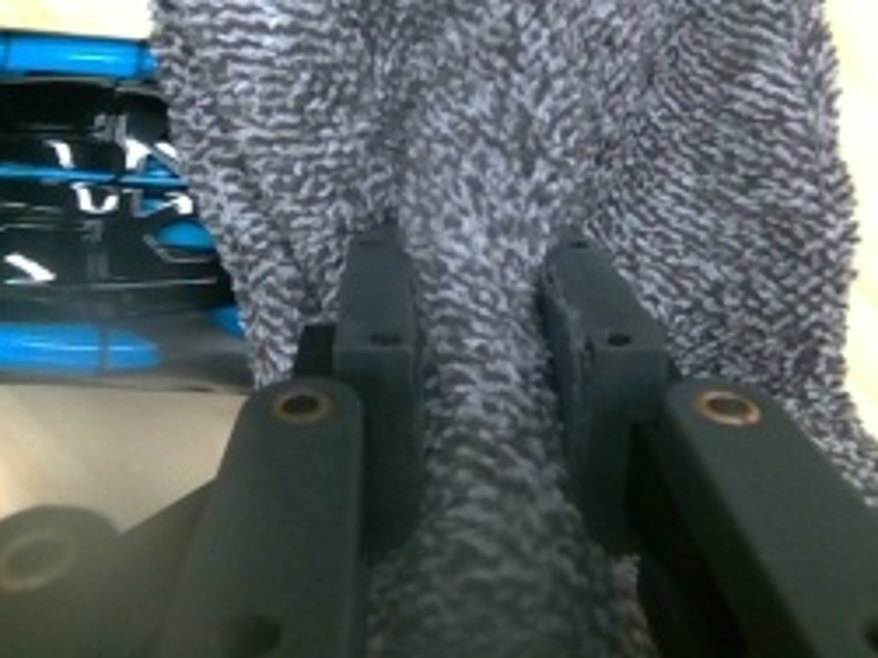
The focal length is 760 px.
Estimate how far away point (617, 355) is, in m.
0.073
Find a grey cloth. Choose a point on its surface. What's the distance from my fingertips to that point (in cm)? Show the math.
Where the fingertips would meet: at (461, 285), depth ~ 11.2 cm
Grey cloth: at (501, 155), depth ~ 9.7 cm
Ahead = object depth - fingertip depth = 9.7 - 11.2 = -1.5 cm
Right of the fingertips ~ 0.4 cm
Down from the fingertips ~ -1.7 cm
Straight-line distance = sqrt(ahead**2 + right**2 + down**2) = sqrt((-1.5)**2 + 0.4**2 + (-1.7)**2) = 2.3 cm
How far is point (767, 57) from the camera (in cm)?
10.6
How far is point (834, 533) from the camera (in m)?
0.052
